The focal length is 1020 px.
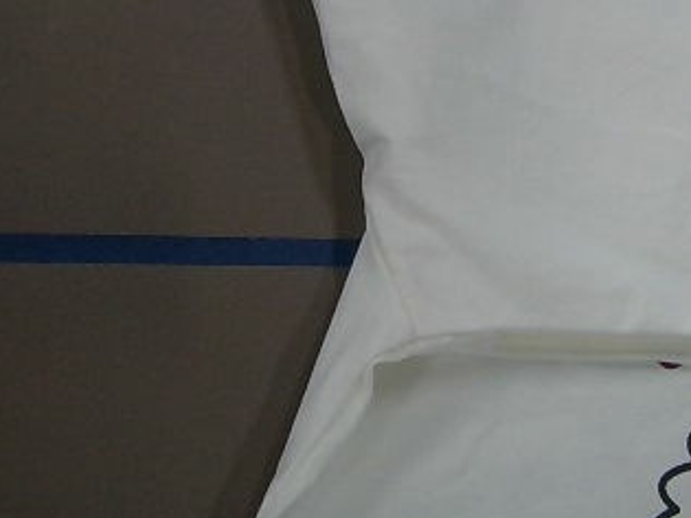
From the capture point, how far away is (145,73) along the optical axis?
0.38 meters

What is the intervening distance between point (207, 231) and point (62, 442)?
0.08 metres

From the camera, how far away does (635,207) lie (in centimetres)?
37.2

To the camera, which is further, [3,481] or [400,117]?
[400,117]

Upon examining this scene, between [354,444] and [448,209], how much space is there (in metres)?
0.09

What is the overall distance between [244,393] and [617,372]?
13.0 centimetres

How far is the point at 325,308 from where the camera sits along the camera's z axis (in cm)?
36.1

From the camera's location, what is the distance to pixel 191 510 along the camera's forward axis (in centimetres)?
34.5

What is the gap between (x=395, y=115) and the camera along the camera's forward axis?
14.77 inches

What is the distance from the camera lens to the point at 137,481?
0.35 meters

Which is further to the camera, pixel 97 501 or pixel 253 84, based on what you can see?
pixel 253 84

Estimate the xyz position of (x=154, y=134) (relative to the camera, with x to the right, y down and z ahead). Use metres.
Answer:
(-0.067, -0.044, 0.370)

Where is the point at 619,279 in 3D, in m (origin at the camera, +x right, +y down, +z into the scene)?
(0.099, 0.008, 0.364)

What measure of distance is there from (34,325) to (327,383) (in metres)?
0.10

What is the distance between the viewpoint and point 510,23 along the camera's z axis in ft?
1.27

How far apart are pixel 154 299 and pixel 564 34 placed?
0.18 m

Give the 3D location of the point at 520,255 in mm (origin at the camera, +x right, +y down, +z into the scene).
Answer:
(63, -1, 363)

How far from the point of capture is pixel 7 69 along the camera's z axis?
0.37m

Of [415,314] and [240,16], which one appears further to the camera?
[240,16]

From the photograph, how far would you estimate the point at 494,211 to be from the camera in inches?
14.45

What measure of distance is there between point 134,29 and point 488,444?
0.20m
